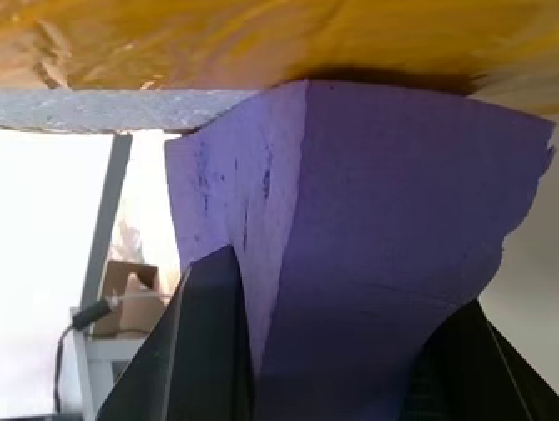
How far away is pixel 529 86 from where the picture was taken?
0.066 m

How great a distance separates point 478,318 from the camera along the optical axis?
7.3 cm

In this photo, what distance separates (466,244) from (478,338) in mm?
12

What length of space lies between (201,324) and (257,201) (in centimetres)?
1.4

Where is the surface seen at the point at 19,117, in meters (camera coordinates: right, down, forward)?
(-0.032, -0.011, 0.078)

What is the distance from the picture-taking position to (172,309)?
7.1 cm

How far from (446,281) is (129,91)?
3.7 cm

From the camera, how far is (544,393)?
0.068m

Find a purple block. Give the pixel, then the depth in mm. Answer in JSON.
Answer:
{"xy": [356, 261], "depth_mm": 62}

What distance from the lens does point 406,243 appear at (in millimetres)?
62

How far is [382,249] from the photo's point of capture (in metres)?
0.062

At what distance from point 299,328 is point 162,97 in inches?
1.11

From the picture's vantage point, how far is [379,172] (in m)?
0.059

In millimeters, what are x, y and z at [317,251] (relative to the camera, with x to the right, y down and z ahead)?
(3, 4, 61)

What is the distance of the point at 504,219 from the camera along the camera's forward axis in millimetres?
65
